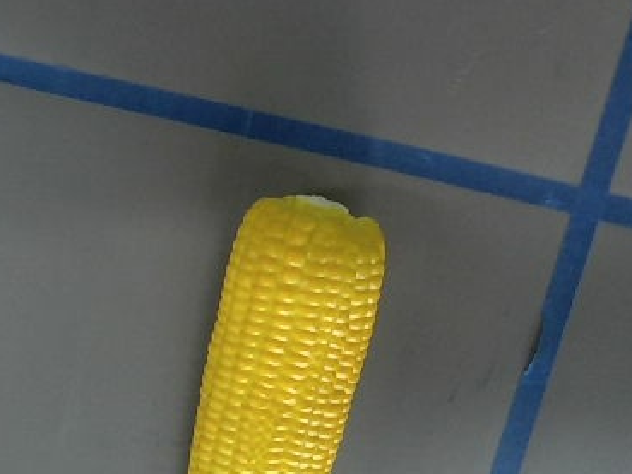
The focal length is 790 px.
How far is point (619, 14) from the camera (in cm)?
26.0
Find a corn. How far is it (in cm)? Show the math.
Pixel: (305, 269)
Edge pixels: (195, 428), (332, 459)
Apparent size = √((332 − 195)² + (459 − 428)²) = 140 px
Real size ≈ 4.6 cm
Depth = focal length × real size ÷ apparent size = 790 × 4.6 ÷ 140 = 26.0 cm
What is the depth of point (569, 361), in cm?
28.1
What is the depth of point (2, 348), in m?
0.299
